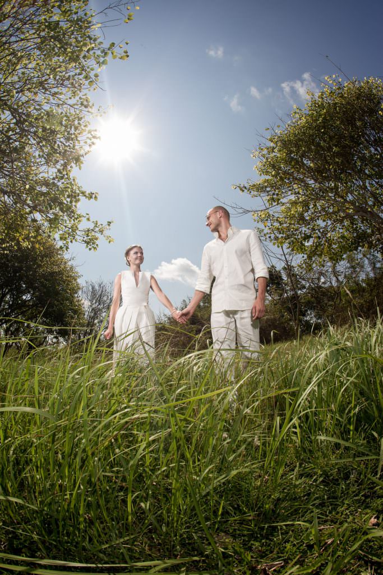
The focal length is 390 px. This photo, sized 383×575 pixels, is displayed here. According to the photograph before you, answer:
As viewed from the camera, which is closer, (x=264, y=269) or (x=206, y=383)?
(x=206, y=383)

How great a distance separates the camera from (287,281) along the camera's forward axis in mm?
11430

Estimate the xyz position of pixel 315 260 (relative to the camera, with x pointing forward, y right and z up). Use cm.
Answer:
(1648, 525, 112)

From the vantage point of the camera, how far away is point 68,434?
147 cm

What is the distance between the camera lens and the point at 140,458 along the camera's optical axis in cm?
177

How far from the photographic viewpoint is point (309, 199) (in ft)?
54.8

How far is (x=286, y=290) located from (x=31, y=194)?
884 centimetres

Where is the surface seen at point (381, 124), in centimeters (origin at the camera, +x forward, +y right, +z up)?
(1552, 755, 645)

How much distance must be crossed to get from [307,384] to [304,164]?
51.5ft

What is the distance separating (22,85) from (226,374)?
1267 centimetres

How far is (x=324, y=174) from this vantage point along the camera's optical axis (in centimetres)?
1666

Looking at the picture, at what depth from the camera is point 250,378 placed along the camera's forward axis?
3029mm

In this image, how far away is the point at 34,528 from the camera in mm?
1492

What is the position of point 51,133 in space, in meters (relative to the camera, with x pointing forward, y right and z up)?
(12.34, -4.43, 4.86)

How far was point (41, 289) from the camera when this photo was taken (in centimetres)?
2289

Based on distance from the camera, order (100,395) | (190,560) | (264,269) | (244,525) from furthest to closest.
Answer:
(264,269)
(100,395)
(244,525)
(190,560)

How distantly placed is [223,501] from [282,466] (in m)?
0.38

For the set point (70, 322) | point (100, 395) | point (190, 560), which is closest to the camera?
point (190, 560)

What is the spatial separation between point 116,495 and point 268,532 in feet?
2.19

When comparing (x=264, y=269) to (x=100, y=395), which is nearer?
(x=100, y=395)

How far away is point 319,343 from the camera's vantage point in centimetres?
375

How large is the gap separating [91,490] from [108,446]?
0.25 meters
